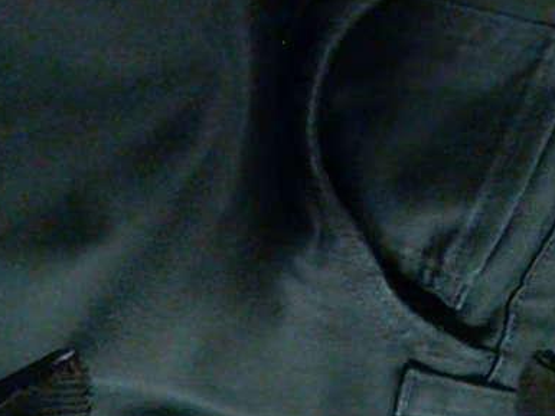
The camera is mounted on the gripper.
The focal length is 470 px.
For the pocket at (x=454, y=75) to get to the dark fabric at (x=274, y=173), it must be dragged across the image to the left.
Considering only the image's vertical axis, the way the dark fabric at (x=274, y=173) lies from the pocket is down.
